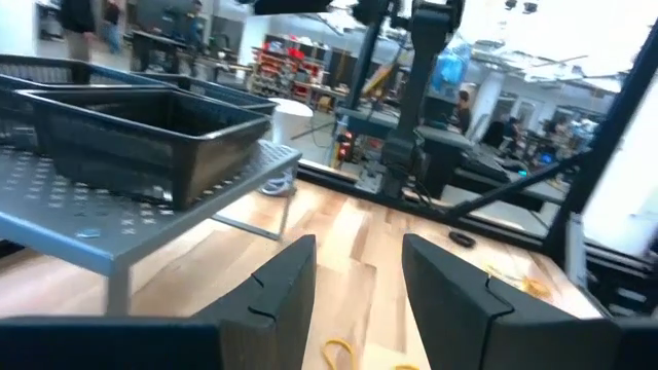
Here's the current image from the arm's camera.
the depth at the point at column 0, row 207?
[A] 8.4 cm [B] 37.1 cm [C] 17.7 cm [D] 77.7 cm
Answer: C
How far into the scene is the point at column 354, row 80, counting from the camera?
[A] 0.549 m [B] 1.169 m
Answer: B
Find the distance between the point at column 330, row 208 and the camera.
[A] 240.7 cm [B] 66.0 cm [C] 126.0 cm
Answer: B
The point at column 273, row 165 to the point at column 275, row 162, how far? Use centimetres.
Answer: 1.0 cm
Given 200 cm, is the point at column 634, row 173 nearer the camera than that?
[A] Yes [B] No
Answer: B
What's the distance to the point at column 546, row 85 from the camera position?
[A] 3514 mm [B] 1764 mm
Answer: A
